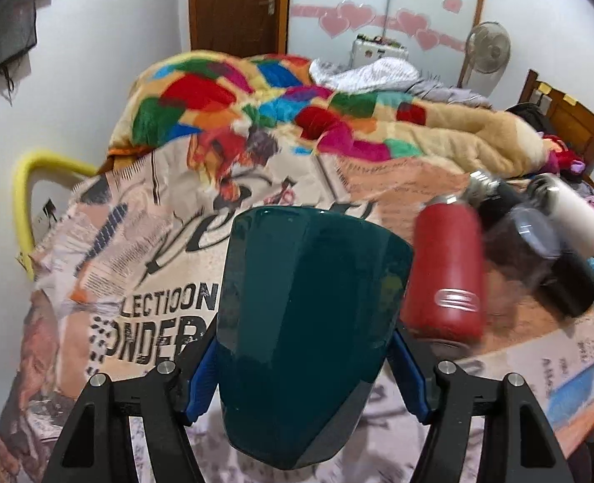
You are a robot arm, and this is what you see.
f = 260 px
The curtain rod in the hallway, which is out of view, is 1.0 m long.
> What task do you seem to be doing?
I seem to be picking up or holding a dark green container above a bed.
> Report the point-to-point distance between the dark green cup at <311, 336> and the spot at <128, 81>. Give it in centimeters. Tell me briefly.
Straight line: 193.7 cm.
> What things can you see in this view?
I can see a dark green faceted container, a red cylindrical item, a clear container, a colourful blanket, a newspaper-print cover, a fan and a door.
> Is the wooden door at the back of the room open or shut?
The wooden door looks shut.
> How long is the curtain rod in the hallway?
1.0 m
> The dark green cup at <311, 336> vs the spot at <183, 303>, which is nearer the lens? Tell me briefly.
Closer: the dark green cup at <311, 336>
